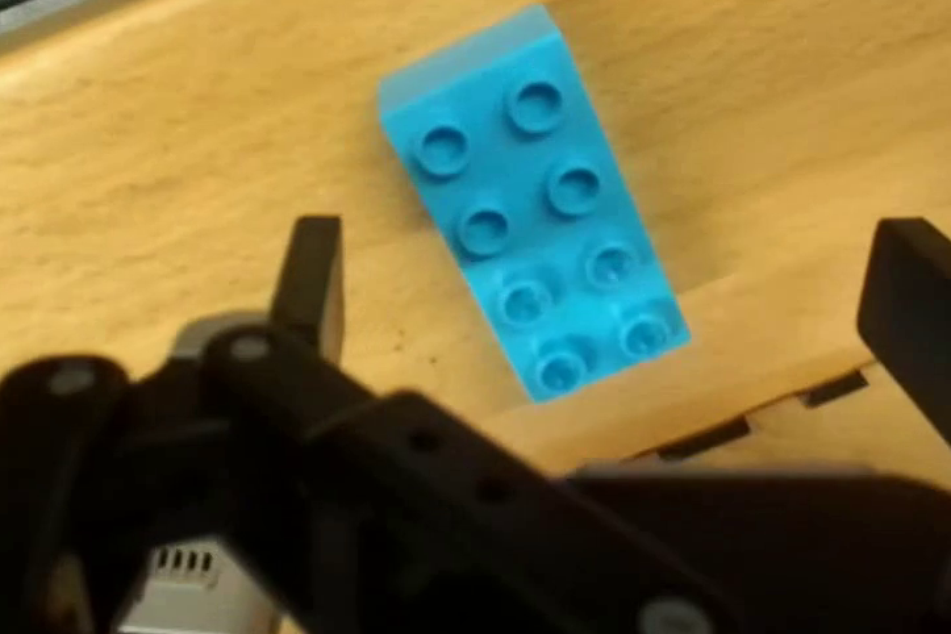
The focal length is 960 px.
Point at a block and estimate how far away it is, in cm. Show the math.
Position in the image: (526, 205)
Edge pixels: (455, 45), (612, 375)
Apparent size = √((612 - 455)² + (375 - 45)²) = 365 px
True size ≈ 7.1 cm
Depth = focal length × true size / apparent size = 960 × 7.1 / 365 = 18.7 cm
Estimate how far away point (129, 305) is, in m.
0.21
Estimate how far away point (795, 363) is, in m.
0.23
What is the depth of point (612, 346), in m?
0.19
